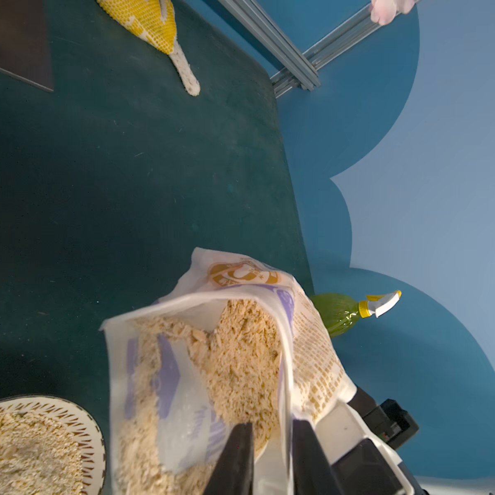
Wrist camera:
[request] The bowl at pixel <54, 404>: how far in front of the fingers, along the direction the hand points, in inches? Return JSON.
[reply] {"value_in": 3}
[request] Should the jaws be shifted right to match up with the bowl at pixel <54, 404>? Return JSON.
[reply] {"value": false}
